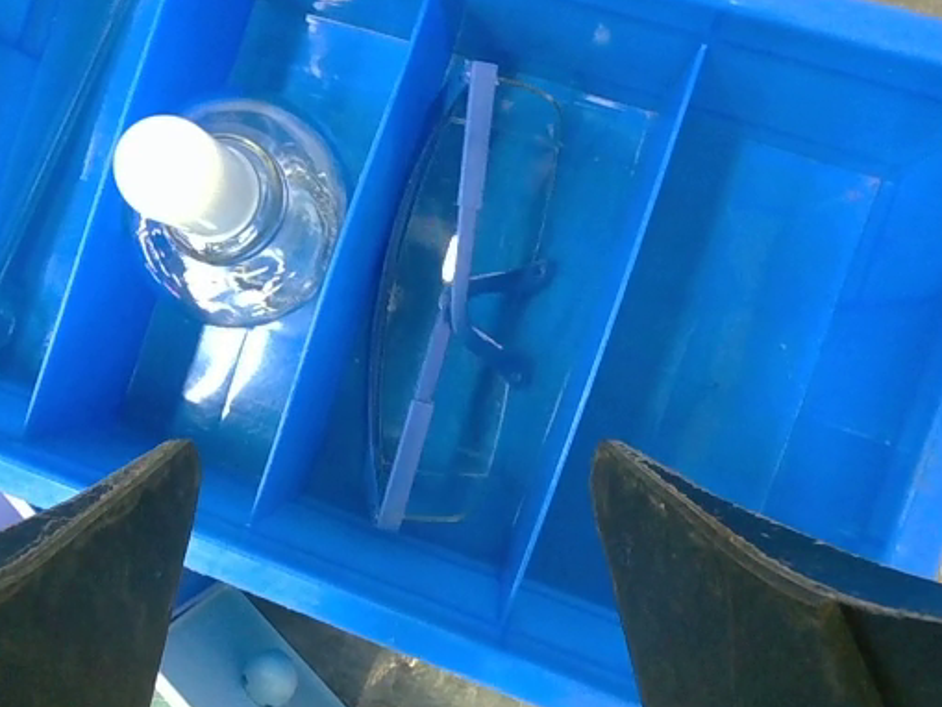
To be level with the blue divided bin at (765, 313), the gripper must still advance 9.9 cm.
